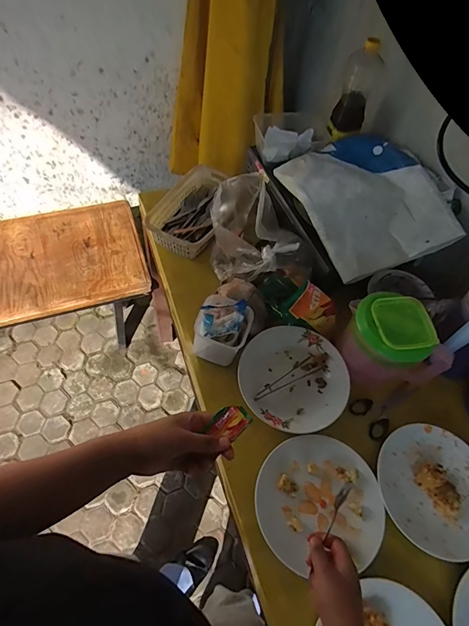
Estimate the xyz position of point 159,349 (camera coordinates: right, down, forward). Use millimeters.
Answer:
(-324, 157, 1578)

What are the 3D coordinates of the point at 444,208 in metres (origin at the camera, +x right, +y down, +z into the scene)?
(0.436, -0.217, 0.765)

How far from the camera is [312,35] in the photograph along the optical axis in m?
1.100

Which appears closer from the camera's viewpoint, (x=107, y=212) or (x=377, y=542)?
(x=377, y=542)

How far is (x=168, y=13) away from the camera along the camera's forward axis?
0.949 meters

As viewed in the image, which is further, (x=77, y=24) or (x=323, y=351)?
(x=77, y=24)

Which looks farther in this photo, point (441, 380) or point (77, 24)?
point (77, 24)

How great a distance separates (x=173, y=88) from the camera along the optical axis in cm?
113.9

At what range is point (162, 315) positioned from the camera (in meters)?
1.351

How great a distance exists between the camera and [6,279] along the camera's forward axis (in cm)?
108.4

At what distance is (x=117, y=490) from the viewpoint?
129.1cm

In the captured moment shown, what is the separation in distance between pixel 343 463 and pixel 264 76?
1.053 metres

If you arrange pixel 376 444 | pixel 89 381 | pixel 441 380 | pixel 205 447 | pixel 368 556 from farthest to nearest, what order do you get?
pixel 89 381
pixel 441 380
pixel 376 444
pixel 368 556
pixel 205 447

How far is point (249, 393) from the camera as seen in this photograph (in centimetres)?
67.1

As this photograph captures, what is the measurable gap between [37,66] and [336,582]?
1.260 m

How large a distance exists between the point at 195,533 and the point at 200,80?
1426 mm

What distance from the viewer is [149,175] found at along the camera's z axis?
137.6cm

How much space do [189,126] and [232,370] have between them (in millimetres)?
840

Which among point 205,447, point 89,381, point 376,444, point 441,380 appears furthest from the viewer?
point 89,381

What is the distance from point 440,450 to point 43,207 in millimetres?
1389

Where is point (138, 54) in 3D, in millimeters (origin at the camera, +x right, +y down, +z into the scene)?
(-263, -713, 1013)

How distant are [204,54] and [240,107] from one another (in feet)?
0.578

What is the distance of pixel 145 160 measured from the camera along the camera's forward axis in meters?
1.320
